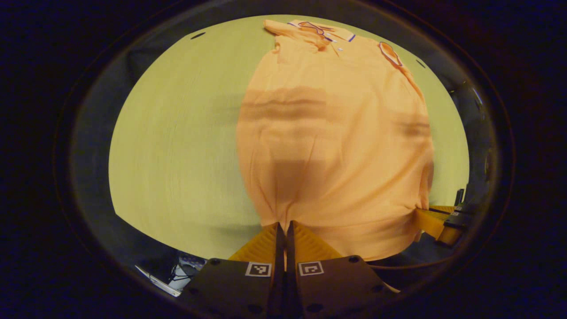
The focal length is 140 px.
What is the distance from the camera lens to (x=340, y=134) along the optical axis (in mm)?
154

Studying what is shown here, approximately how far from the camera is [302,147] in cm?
15.5

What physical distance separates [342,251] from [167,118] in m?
0.37

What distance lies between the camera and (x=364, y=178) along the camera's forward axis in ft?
0.50

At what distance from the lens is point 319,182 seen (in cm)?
15.1

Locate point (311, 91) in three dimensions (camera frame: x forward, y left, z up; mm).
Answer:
(158, -35, 104)

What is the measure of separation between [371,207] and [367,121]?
129 millimetres

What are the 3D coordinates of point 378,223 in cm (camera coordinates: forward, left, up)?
(14.9, -13.2, -9.6)

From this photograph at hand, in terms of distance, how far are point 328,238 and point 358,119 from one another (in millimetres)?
177

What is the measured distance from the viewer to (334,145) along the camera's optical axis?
153 mm

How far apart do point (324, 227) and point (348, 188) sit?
0.196 ft

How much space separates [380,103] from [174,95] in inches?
14.33

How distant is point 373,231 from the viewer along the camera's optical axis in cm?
15.0

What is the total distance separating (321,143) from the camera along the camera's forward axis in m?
0.15

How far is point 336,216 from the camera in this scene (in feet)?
0.49

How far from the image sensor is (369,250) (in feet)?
0.47

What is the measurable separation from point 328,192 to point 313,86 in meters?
0.15

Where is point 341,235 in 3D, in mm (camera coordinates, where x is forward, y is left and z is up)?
(152, -74, -108)
